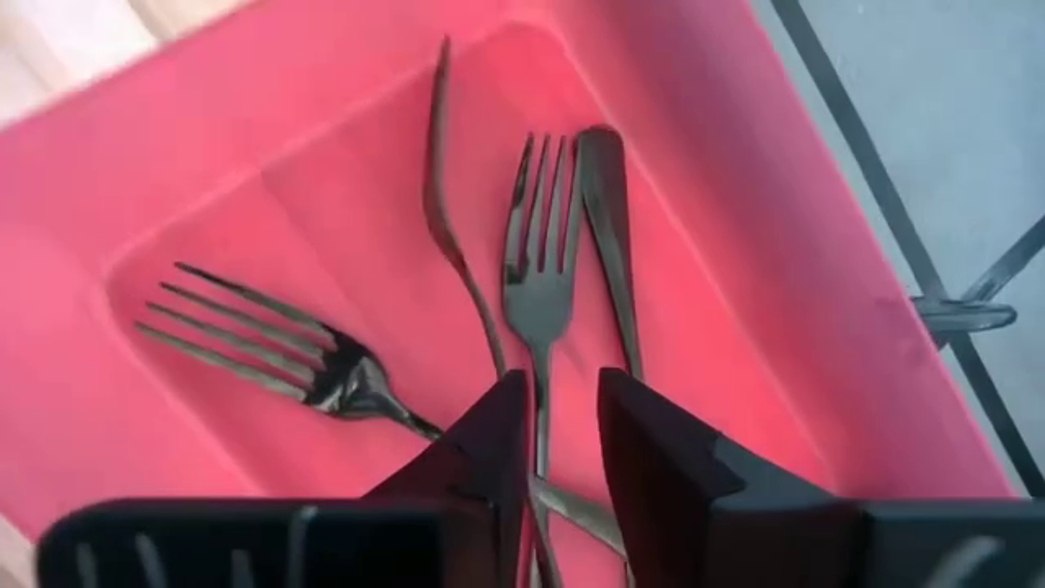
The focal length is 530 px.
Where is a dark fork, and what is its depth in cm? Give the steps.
Location: (314, 365)
Edge pixels: (282, 393), (314, 317)
Size in the image = sqrt((314 - 282)^2 + (393 - 317)^2) = 82 px
True size ≈ 2.5 cm
Depth = focal length * true size / size in the image = 530 * 2.5 / 82 = 16.2 cm
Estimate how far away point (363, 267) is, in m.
0.17
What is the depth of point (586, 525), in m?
0.18
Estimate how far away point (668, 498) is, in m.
0.07
